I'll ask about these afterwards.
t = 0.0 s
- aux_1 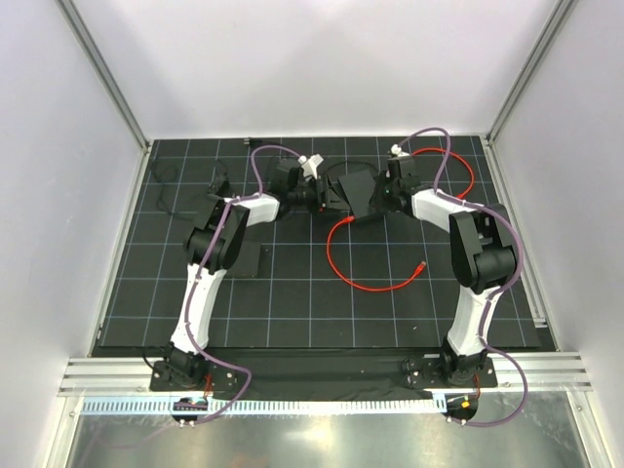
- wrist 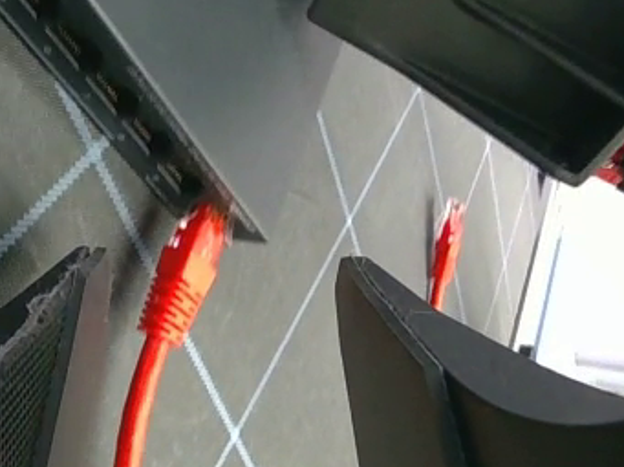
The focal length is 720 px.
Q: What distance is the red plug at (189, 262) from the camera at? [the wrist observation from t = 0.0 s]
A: Approximately 17.3 cm.
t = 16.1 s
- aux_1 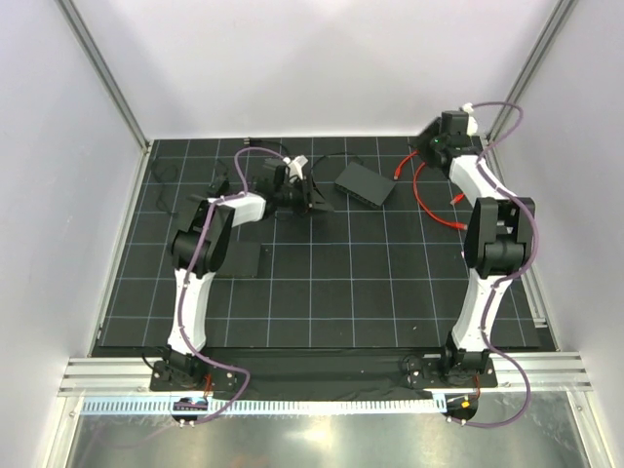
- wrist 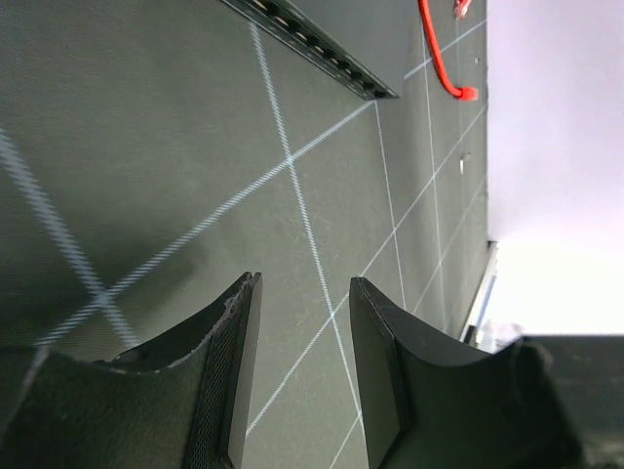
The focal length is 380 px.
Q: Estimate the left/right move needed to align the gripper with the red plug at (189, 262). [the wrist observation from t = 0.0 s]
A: Estimate: 0.8 cm left.
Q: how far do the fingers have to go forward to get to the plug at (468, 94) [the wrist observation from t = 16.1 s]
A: About 30.7 cm along the axis.
